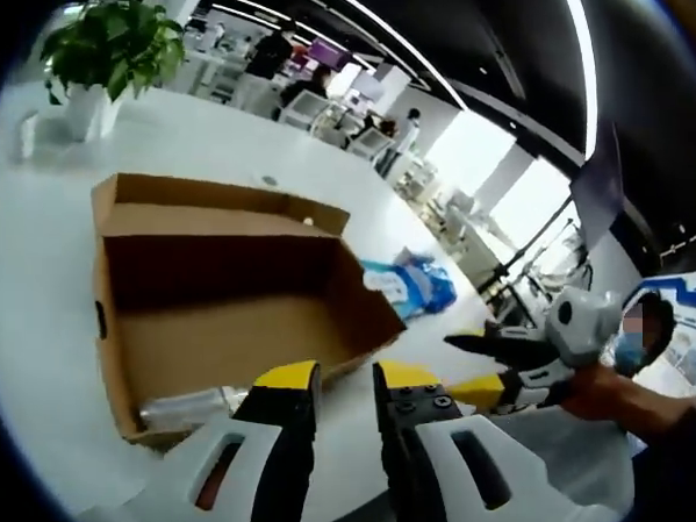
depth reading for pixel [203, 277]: 0.2 m.
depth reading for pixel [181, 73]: 1.7 m.
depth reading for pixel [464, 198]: 3.9 m.
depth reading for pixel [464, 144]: 4.4 m.
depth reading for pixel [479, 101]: 4.0 m.
